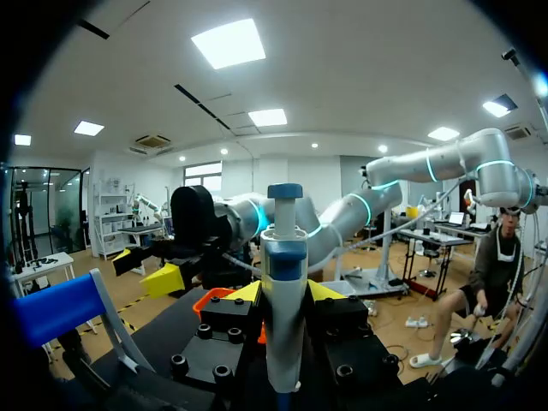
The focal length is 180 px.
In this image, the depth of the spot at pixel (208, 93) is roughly 1.91 metres.
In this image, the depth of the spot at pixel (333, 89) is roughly 1.97 metres.
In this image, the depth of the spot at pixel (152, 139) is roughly 2.90 metres.
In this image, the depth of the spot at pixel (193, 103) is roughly 2.06 metres.
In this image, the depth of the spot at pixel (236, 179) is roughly 5.50 metres.
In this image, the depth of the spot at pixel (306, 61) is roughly 1.43 metres.
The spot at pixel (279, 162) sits 5.23 metres from the camera.
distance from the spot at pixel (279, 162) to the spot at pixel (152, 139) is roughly 3.55 metres
